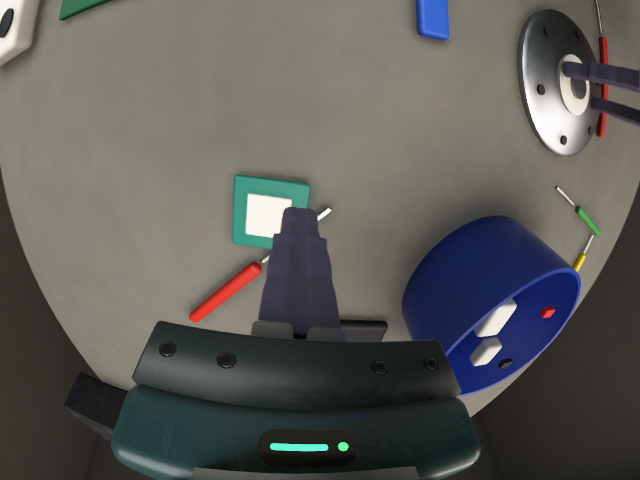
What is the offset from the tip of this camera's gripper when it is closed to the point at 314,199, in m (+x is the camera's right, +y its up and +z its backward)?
(0.008, 0.024, -0.068)

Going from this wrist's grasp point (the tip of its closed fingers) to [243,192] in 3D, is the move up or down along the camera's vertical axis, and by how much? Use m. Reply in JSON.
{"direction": "up", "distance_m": 0.029}

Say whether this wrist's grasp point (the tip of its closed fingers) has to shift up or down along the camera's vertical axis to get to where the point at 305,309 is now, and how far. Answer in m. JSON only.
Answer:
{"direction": "down", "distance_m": 0.038}

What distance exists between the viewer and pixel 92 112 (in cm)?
16.5

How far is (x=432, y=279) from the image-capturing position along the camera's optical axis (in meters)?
0.251

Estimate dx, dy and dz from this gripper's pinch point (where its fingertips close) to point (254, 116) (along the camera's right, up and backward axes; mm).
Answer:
(-41, 90, -26)

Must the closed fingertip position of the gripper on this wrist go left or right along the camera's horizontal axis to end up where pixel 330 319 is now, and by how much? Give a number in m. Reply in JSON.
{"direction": "right", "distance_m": 0.017}

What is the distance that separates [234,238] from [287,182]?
0.077 metres

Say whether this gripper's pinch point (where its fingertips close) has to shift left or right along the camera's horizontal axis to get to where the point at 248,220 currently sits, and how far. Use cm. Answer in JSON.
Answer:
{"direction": "left", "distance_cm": 5.2}

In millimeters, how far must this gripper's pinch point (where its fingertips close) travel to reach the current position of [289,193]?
61

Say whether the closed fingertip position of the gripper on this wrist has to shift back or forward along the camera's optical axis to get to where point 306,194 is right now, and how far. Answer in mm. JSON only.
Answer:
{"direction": "forward", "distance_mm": 54}

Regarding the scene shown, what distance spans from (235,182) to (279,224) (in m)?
0.055

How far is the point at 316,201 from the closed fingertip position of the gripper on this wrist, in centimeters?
7.4

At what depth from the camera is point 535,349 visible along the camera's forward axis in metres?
0.254

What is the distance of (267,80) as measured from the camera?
0.179 meters

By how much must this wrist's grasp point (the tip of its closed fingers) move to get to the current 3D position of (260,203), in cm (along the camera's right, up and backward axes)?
(-3.9, 1.9, -5.5)

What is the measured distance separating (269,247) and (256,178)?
68mm

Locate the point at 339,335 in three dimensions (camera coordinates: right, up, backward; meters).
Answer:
(0.006, -0.030, -0.076)

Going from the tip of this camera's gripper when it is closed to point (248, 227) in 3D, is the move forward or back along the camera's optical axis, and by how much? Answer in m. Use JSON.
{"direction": "forward", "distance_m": 0.065}

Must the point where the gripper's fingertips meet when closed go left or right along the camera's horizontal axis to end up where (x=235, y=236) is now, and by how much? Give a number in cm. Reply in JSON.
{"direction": "left", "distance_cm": 6.8}
